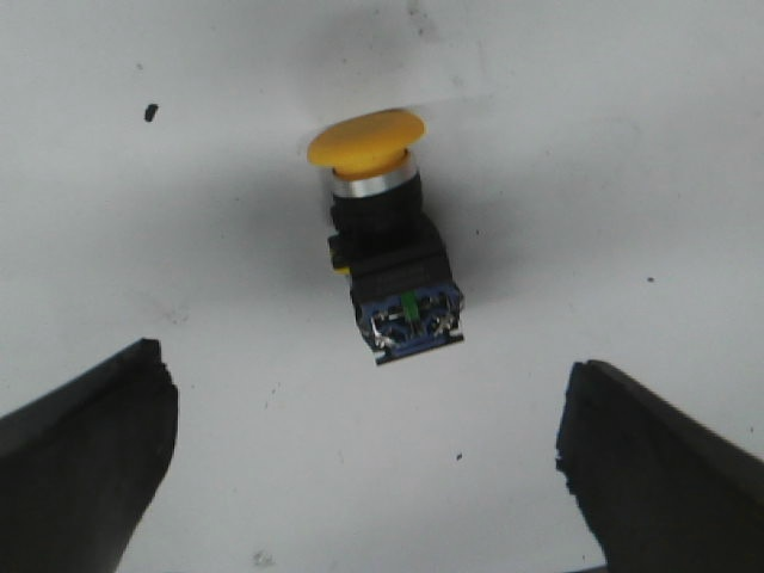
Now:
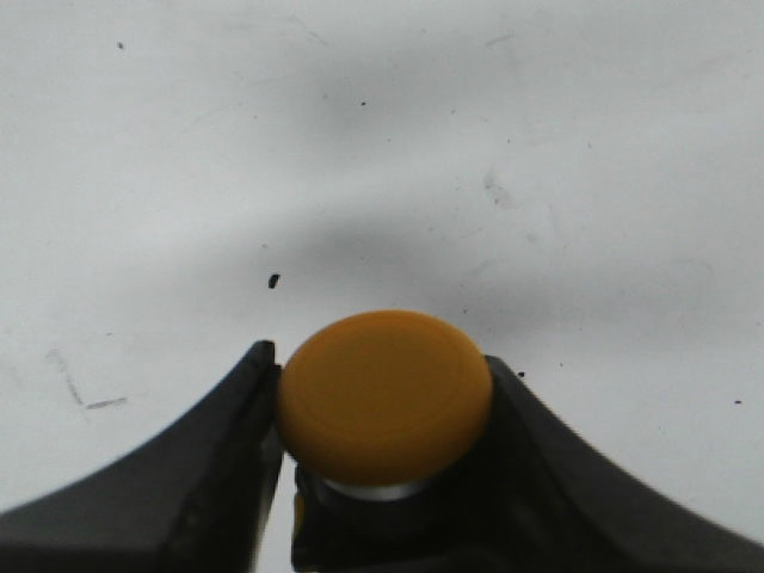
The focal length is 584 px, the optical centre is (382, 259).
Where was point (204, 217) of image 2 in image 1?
[60, 21]
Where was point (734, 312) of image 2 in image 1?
[657, 178]
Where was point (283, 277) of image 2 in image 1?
[161, 108]
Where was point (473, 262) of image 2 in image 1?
[390, 105]
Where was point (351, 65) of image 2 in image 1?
out of view
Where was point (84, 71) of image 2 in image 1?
out of view
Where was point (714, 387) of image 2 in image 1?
[629, 258]
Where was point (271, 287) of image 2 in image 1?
[148, 119]
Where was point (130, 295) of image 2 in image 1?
out of view
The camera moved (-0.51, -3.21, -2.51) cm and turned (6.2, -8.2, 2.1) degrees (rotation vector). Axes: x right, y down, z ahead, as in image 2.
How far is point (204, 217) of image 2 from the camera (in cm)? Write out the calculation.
Match in image 1: (60, 21)
Lens distortion: small
Without the rotation = (60, 21) rotated by (-6.2, 8.2, -2.1) degrees = (164, 114)
Disparity in y = 114 - 217 = -103 px
Pixels from centre = 114 - 259 = -145 px
Depth = (focal length * move down - pixels from centre * move ahead) / disparity = (584 * (-3.21) - (-145) * (-2.51)) / (-103) = (-1874.64 - 363.95) / (-103) = -2238.59 / (-103) = 21.7 cm
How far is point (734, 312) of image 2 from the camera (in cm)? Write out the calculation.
Match in image 1: (657, 178)
Lens distortion: small
Without the rotation = (657, 178) rotated by (-6.2, 8.2, -2.1) degrees = (761, 225)
Disparity in y = 225 - 312 = -87 px
Pixels from centre = 225 - 259 = -34 px
Depth = (focal length * move down - pixels from centre * move ahead) / disparity = (584 * (-3.21) - (-34) * (-2.51)) / (-87) = (-1874.64 - 85.34) / (-87) = -1959.98 / (-87) = 22.5 cm
